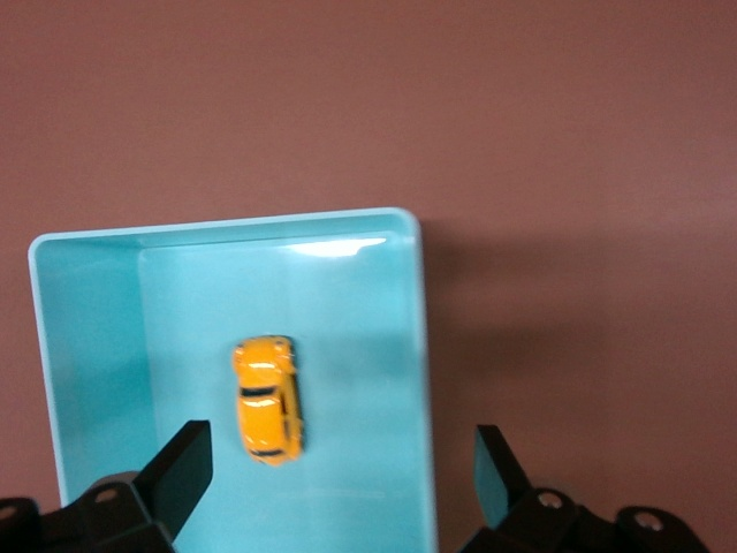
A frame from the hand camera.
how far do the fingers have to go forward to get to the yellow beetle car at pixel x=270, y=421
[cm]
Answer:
17 cm
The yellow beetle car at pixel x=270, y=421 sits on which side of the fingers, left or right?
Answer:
Left
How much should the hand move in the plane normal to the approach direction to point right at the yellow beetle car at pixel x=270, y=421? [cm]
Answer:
7 cm to the left and 6 cm down
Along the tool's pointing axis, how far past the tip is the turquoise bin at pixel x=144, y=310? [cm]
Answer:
22 cm
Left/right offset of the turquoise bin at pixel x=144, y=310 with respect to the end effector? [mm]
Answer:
187 mm to the left
